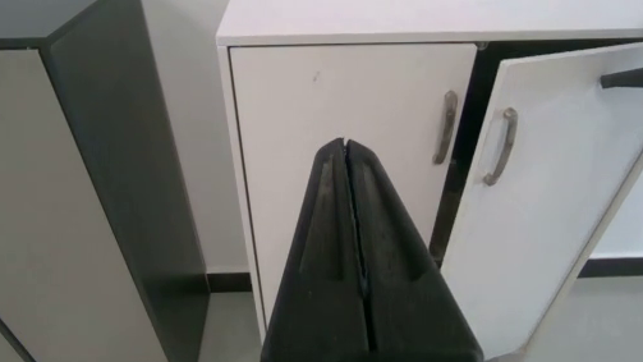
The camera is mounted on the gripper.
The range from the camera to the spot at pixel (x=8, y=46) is 0.39 m.
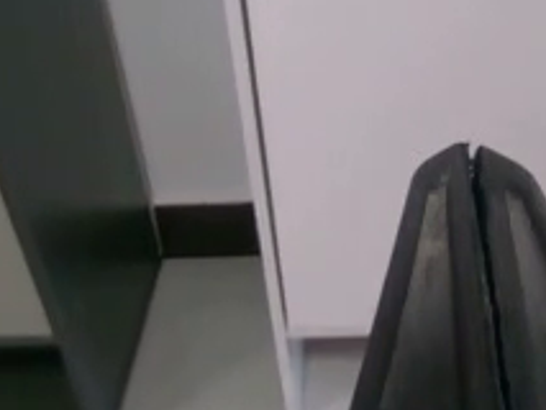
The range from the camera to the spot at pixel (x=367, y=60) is 0.50 m.
